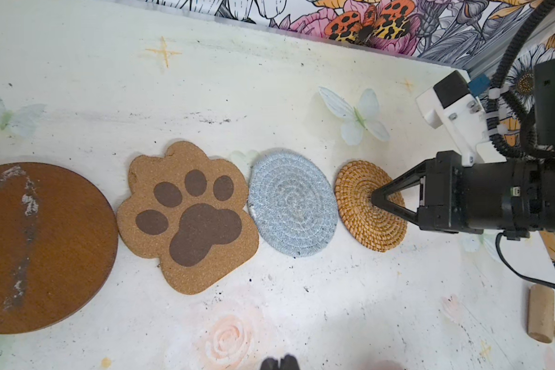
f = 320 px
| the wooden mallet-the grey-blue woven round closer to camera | the grey-blue woven round |
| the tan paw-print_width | 115 mm |
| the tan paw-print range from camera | 271 mm |
